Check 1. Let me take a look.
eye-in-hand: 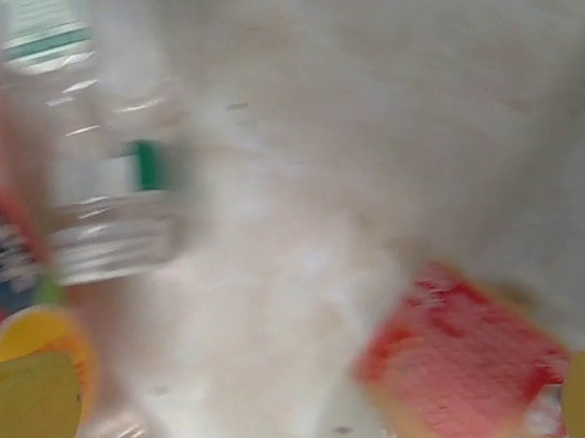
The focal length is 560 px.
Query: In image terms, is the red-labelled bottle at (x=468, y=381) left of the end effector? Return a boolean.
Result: False
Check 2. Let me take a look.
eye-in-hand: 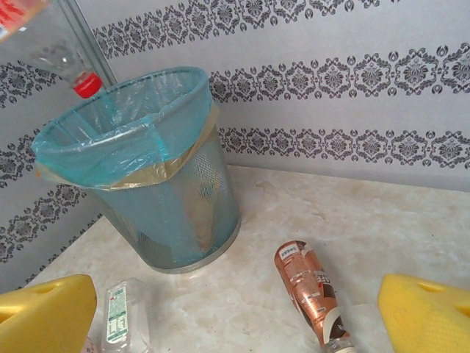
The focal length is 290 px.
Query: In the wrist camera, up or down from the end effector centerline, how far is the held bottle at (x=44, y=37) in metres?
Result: 0.075 up
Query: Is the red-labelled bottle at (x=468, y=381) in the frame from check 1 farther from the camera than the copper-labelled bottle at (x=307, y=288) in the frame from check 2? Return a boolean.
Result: False
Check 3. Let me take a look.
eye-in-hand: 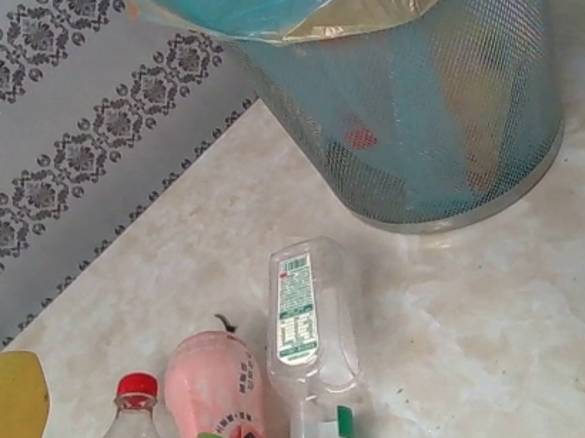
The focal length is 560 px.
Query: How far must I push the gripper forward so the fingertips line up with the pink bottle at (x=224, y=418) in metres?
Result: 0.180
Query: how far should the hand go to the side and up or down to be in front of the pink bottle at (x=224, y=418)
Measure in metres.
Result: 0.058 to the left, then 0.223 down
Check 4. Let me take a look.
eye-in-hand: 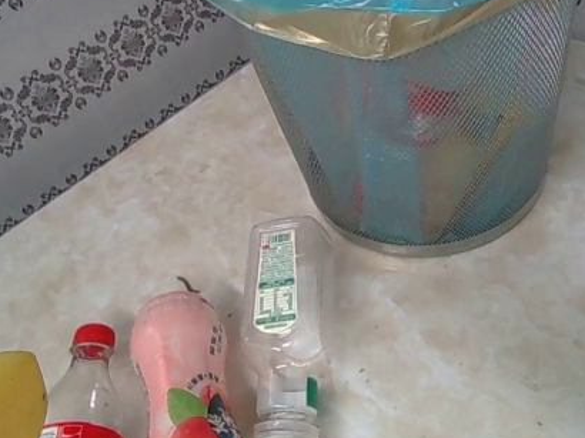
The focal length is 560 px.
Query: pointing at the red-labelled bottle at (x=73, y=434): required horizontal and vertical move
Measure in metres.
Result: 0.152 to the left, then 0.228 down
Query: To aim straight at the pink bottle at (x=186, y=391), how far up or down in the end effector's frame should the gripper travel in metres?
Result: 0.204 down
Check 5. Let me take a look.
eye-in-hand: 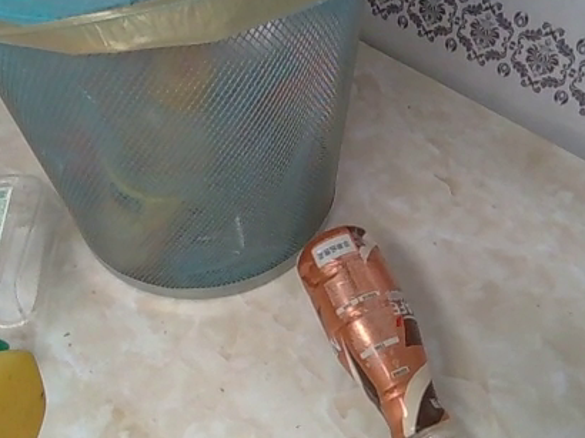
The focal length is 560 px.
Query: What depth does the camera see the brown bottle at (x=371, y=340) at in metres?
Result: 0.343
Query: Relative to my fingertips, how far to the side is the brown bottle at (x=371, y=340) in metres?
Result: 0.034 to the right
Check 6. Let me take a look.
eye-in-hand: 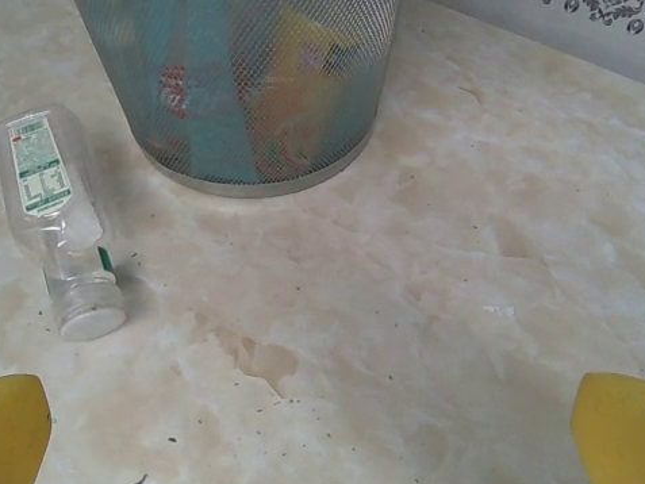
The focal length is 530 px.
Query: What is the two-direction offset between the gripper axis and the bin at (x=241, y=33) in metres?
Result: 0.036 to the left, then 0.029 up
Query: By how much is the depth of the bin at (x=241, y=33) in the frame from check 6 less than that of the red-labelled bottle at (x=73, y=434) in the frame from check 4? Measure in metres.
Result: 0.063
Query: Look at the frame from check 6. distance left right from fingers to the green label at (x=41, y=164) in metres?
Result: 0.175 to the left
